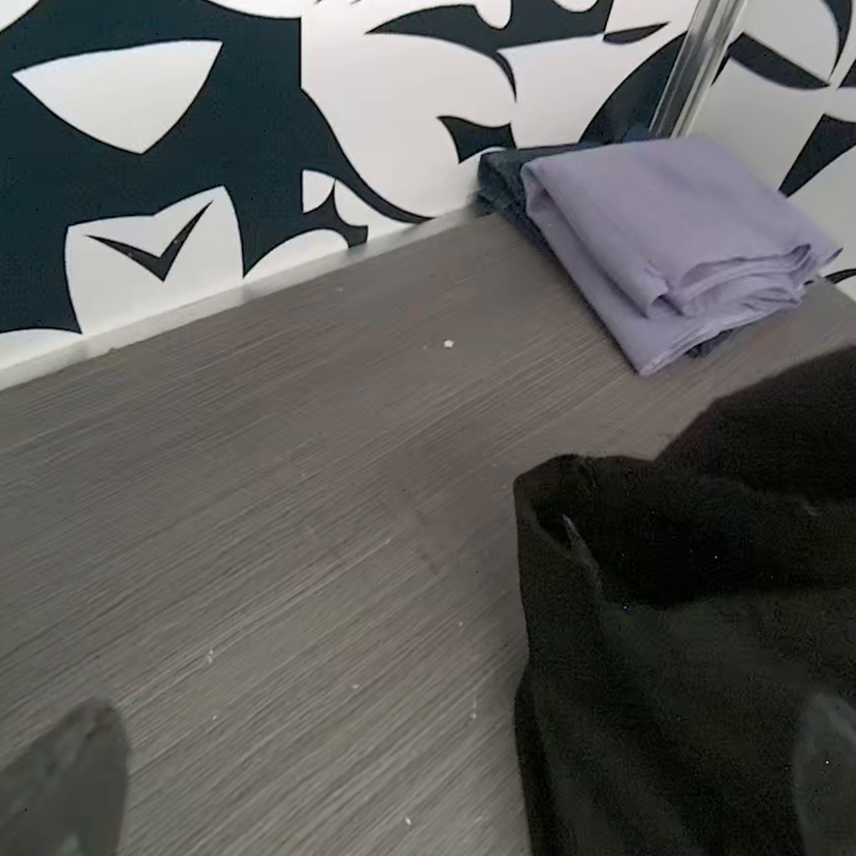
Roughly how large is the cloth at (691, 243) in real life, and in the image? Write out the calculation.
Real size ≈ 19.2 cm
Opposite edges: (623, 144), (747, 324)
Size in pixels = √((747 − 623)² + (324 − 144)²) = 219 px
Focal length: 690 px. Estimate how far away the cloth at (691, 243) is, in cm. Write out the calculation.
Distance = focal length × real size ÷ size in pixels = 690 × 19.2 ÷ 219 = 60.5 cm
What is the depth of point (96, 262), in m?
0.473
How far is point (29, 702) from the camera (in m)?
0.333
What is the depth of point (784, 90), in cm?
72.6
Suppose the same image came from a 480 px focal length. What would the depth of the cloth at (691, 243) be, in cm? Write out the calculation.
Distance = focal length × real size ÷ size in pixels = 480 × 19.2 ÷ 219 = 42.1 cm
